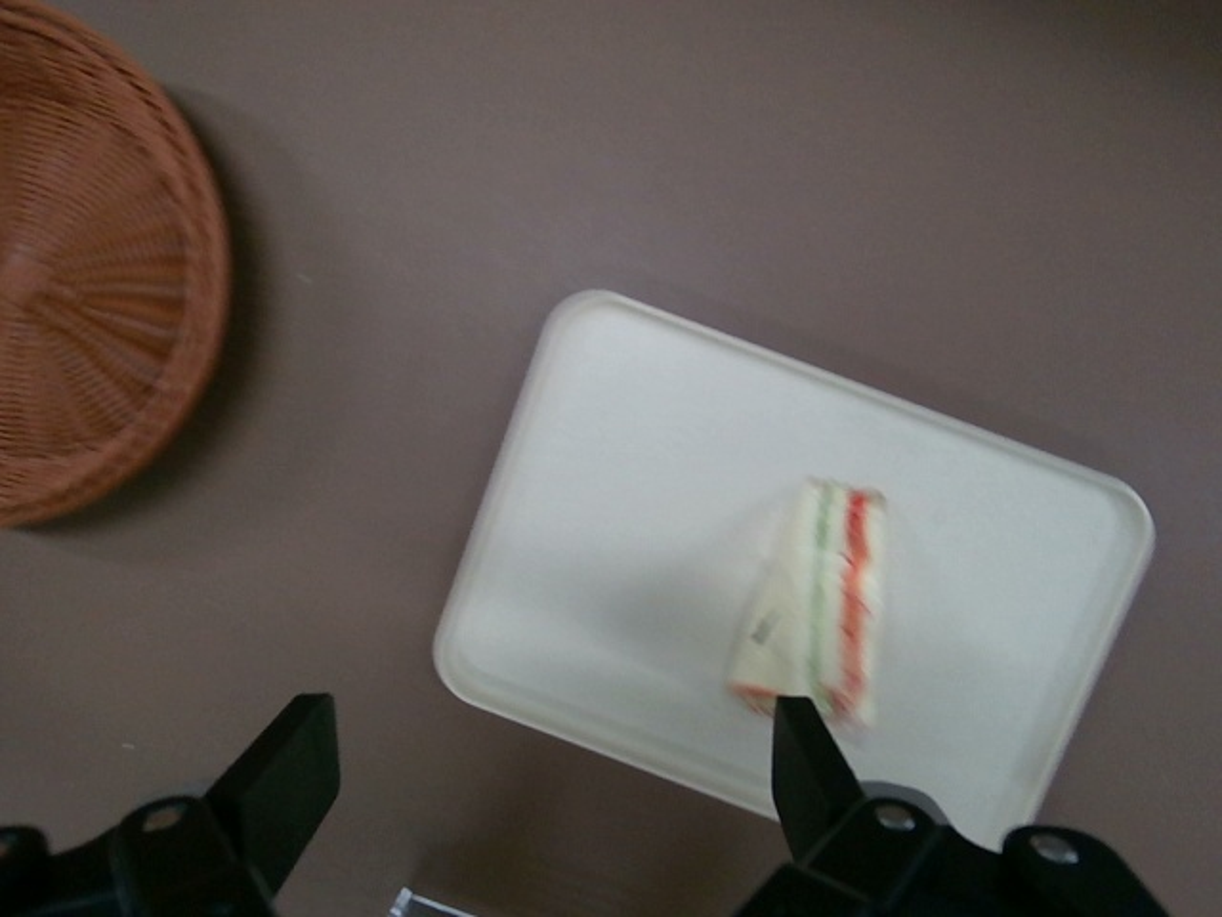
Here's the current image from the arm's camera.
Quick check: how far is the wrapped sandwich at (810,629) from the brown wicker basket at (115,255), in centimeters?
roughly 47.5 cm
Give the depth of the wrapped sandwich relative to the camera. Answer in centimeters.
roughly 44.4 cm
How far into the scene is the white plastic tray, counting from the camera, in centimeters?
roughly 44.7 cm
